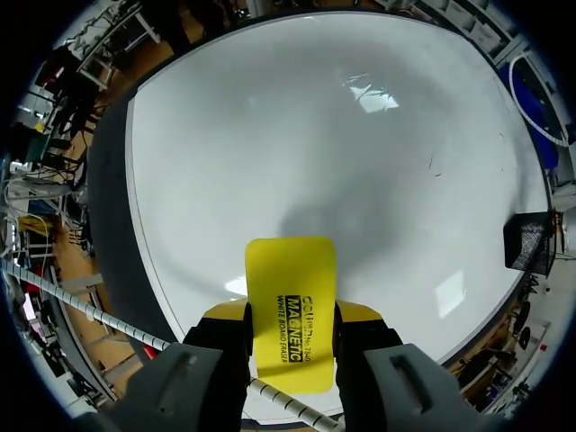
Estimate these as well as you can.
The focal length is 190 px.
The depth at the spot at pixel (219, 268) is 6.6 inches.
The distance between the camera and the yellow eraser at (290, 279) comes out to 3.7 inches.
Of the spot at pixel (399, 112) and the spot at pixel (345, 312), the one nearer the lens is the spot at pixel (345, 312).
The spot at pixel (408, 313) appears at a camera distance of 6.1 inches.
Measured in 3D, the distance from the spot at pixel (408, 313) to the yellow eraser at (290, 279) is 6.0 inches.
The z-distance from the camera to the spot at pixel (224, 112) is 6.8 inches.
